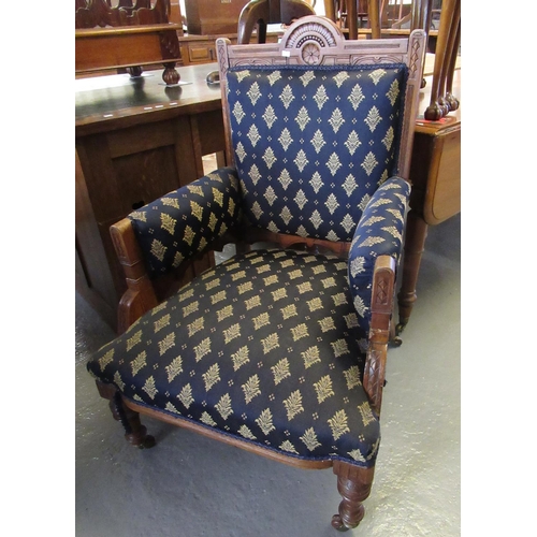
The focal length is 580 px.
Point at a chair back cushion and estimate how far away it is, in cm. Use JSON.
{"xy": [313, 143], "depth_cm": 142.9}
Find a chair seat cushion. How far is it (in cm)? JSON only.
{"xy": [256, 356], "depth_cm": 118.1}
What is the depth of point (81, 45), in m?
1.684
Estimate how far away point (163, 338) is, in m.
1.248
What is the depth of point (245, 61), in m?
1.499
